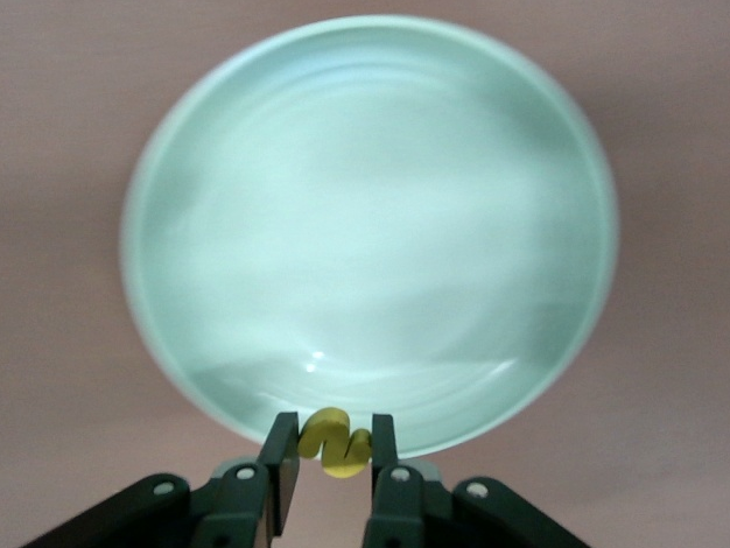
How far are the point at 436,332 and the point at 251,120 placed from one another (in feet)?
0.427

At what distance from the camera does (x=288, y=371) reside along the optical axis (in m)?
0.228

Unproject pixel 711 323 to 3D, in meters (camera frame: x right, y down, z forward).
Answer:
(0.186, 0.027, 0.239)

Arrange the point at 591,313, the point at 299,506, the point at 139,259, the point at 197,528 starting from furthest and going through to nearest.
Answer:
the point at 299,506
the point at 591,313
the point at 139,259
the point at 197,528

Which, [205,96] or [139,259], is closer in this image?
[205,96]

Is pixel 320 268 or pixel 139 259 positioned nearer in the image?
pixel 139 259

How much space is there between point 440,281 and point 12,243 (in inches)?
7.56

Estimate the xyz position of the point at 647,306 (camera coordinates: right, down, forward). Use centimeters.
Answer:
(14.7, 1.7, 23.2)

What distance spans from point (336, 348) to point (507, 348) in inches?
3.39

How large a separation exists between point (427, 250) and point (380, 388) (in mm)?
80

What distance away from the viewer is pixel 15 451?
246 mm

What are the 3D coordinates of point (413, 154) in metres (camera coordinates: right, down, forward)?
(0.020, -0.050, 0.188)

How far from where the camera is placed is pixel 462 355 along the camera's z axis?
231mm

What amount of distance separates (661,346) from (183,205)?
0.828ft

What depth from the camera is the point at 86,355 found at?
223 millimetres

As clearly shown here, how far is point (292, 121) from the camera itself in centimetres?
17.8

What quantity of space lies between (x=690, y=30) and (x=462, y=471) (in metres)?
0.248

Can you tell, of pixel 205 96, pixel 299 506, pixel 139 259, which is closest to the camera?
pixel 205 96

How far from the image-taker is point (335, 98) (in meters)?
0.174

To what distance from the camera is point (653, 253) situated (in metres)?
0.219

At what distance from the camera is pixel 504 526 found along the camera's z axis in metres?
0.096

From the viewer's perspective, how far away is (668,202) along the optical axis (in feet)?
0.683

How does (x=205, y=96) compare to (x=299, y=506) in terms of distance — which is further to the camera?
(x=299, y=506)
